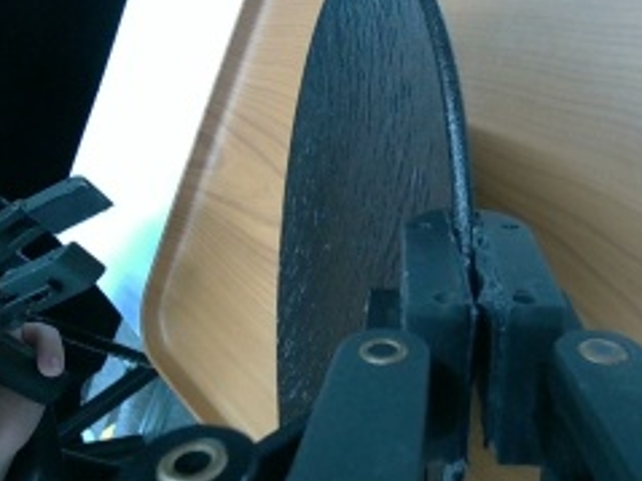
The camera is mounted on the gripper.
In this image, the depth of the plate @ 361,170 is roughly 7.3 inches.
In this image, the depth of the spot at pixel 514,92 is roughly 8.3 inches.
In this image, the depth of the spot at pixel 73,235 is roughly 19.5 inches.
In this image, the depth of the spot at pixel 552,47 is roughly 7.9 inches.
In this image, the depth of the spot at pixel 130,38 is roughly 18.4 inches.
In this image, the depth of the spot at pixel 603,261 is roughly 7.0 inches.
